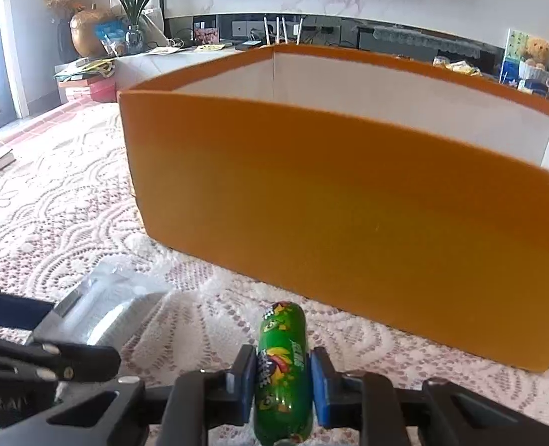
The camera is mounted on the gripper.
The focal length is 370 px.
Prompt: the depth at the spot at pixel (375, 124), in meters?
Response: 0.147 m

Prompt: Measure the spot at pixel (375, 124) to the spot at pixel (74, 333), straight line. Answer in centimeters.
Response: 17.1 cm

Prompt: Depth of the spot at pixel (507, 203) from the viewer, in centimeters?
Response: 13.4 cm

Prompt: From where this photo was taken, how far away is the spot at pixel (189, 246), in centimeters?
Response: 24.9 cm

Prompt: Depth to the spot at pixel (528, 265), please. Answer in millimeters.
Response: 141 mm

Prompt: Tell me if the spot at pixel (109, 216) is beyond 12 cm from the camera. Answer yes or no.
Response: yes

